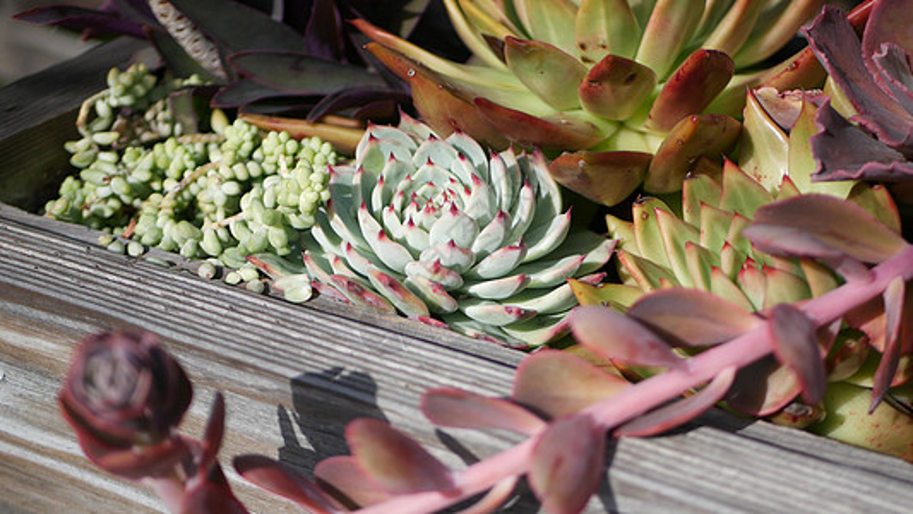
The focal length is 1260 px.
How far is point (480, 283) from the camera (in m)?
0.388
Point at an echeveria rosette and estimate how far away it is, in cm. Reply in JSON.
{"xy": [453, 235], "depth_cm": 37.8}
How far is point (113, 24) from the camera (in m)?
0.528
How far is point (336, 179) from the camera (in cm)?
41.0
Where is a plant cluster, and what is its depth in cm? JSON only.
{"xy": [189, 179], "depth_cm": 45.0}
